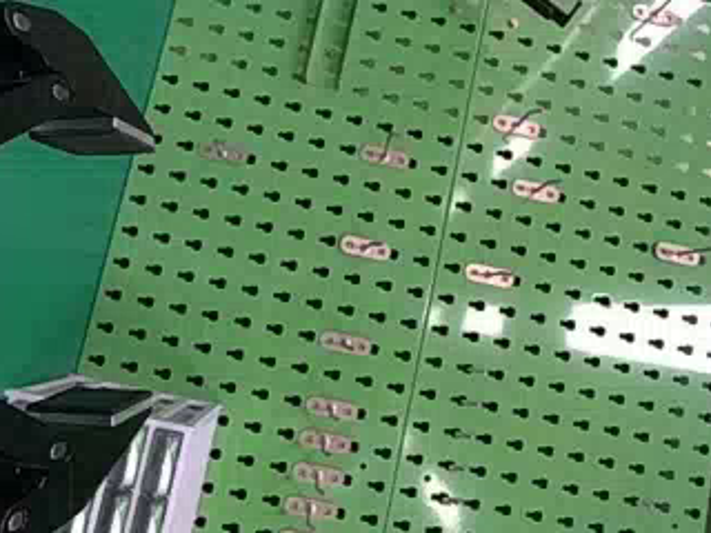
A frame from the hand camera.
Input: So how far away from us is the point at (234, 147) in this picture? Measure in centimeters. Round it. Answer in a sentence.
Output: The point at (234, 147) sits 75 centimeters from the camera.
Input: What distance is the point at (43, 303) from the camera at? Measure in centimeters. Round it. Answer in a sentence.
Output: Along the camera's viewing axis, the point at (43, 303) is 59 centimeters out.
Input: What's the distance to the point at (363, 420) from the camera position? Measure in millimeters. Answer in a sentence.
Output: From where the picture was taken, the point at (363, 420) is about 723 millimeters away.
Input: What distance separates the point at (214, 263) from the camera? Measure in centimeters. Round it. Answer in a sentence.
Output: From where the picture was taken, the point at (214, 263) is about 73 centimeters away.
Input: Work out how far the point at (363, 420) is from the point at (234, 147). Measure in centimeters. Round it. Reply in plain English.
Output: Straight-line distance, the point at (363, 420) to the point at (234, 147): 47 centimeters.
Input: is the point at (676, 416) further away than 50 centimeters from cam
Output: Yep.
